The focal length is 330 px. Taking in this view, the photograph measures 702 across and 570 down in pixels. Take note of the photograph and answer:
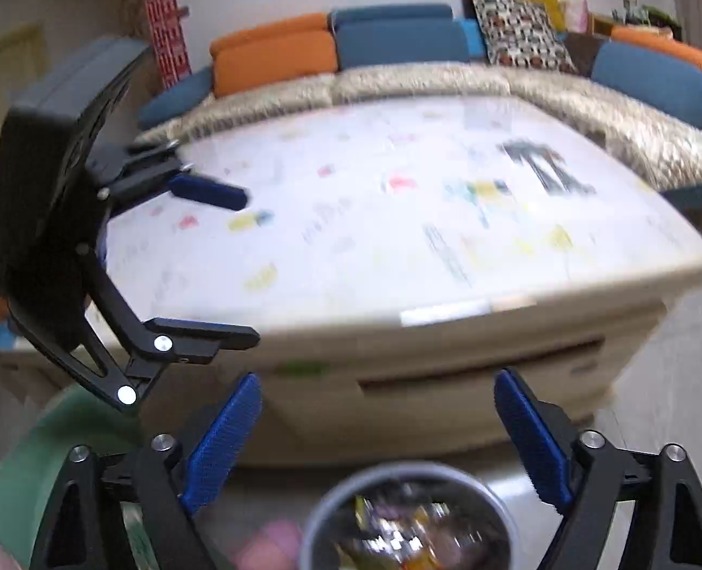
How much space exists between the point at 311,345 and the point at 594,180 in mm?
407

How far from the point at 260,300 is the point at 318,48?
1891mm

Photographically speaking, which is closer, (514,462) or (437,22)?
(514,462)

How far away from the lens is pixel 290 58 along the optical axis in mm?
1564

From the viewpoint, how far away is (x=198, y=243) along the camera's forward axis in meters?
0.352

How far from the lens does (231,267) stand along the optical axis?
305mm

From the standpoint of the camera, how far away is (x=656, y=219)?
26.2 cm

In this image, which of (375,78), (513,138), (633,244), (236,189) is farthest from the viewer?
(375,78)

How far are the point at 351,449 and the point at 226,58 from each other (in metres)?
2.111

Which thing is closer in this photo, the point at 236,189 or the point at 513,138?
the point at 236,189

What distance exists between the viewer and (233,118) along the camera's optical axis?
1.235 metres

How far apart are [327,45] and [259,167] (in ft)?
5.263

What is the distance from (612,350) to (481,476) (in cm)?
33.0

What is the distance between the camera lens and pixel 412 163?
16.29 inches

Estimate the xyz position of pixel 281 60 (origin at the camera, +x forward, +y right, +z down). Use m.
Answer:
(1.567, -0.427, -1.292)

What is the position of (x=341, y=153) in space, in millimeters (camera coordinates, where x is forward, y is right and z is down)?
(475, -16, -200)

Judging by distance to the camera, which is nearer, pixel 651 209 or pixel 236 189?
pixel 236 189

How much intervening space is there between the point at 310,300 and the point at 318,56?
1870 mm

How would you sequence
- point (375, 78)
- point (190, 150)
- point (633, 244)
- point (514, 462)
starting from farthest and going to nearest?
1. point (375, 78)
2. point (190, 150)
3. point (514, 462)
4. point (633, 244)

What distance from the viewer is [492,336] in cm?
25.9

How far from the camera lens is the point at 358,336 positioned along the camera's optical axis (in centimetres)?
25.0

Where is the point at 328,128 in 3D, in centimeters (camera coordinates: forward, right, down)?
(58.9, -4.8, -30.0)

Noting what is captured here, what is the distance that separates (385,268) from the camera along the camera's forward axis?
269mm
